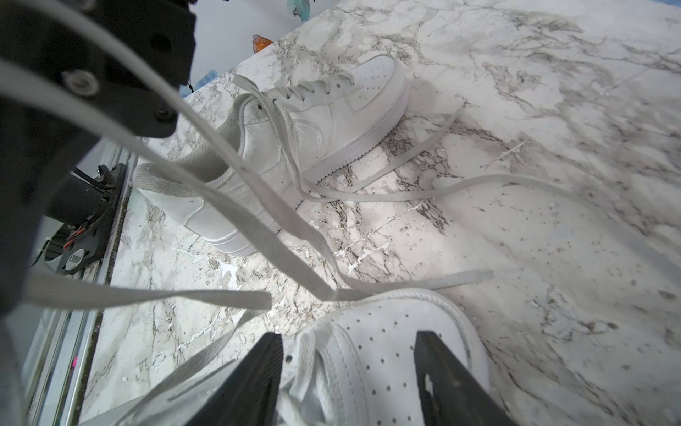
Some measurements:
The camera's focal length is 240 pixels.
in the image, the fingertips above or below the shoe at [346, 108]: below
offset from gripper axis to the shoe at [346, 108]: right by 2 millimeters, up by 68 millimeters
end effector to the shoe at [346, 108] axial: 186 millimeters
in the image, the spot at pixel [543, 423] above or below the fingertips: below
